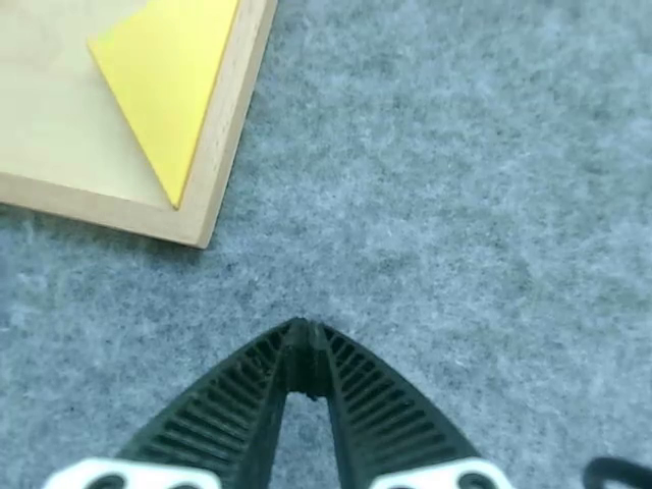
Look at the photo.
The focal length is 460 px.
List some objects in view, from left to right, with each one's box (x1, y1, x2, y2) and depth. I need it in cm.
- wooden tray: [0, 0, 276, 248], 16.1 cm
- yellow triangle piece: [89, 0, 237, 208], 15.1 cm

